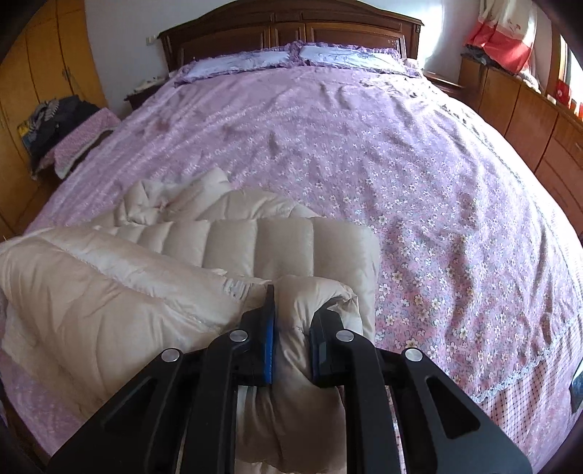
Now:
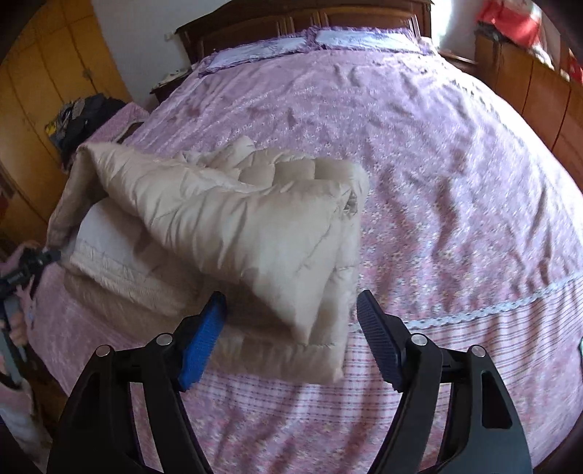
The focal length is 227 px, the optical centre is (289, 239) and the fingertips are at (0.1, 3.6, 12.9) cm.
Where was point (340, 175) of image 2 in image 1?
[348, 254]
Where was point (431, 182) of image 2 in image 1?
[444, 242]
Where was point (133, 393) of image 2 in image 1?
out of view
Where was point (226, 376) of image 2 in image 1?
out of view
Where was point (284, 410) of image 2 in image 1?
out of view
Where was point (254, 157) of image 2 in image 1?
[229, 203]
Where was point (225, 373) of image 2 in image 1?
out of view
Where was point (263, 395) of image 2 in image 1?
out of view
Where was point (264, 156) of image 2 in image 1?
[242, 201]
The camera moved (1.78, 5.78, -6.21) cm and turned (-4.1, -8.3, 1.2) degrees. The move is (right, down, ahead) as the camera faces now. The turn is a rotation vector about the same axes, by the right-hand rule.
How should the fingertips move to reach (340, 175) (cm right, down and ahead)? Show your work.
Same point in image 1: (348, 254)
Lens distortion: small
Corrected for the turn = (348, 254) rotated by (4.1, 8.3, -1.2) degrees = (385, 236)
Shift in y = 236 − 175 = 61 px
Pixels from centre = 236 − 239 = -3 px
Depth = (focal length × move down − pixels from centre × move ahead) ÷ shift = (227 × 5.78 − (-3) × (-6.21)) ÷ 61 = (1312.06 − 18.63) ÷ 61 = 1293.43 ÷ 61 = 21.2 cm
Right of the camera ≈ 4.9 cm
Down from the camera ≈ -6.2 cm
From the fingertips = (right, down, depth) − fingertips = (4.9, -6.2, 21.2) − (0.1, 3.6, 12.9) = (4.8, -9.8, 8.3) cm
Between the fingers? no
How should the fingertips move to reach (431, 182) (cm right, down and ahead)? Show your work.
Same point in image 1: (444, 242)
Lens distortion: large, but it has little effect on this depth
Corrected for the turn = (444, 242) rotated by (4.1, 8.3, -1.2) degrees = (498, 221)
Shift in x = 498 − 431 = 67 px
Pixels from centre = 498 − 289 = 209 px
Depth = (focal length × move right − pixels from centre × move ahead) ÷ shift = (227 × 1.78 − 209 × (-6.21)) ÷ 67 = (404.06 − (-1297.89)) ÷ 67 = 1701.95 ÷ 67 = 25.4 cm
Right of the camera ≈ 19.0 cm
Down from the camera ≈ -7.6 cm
From the fingertips = (right, down, depth) − fingertips = (19.0, -7.6, 25.4) − (0.1, 3.6, 12.9) = (18.9, -11.2, 12.5) cm
Between the fingers? no
